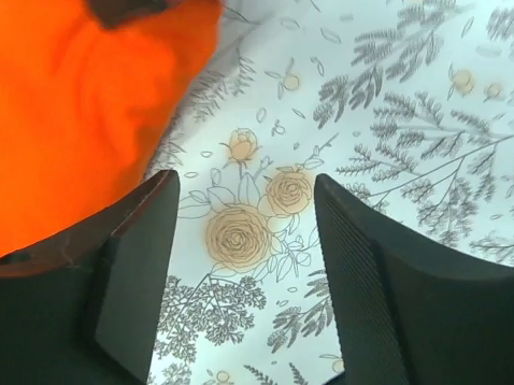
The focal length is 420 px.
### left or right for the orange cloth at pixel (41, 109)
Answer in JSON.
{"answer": "left"}

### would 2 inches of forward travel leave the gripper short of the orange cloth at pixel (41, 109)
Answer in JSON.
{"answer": true}

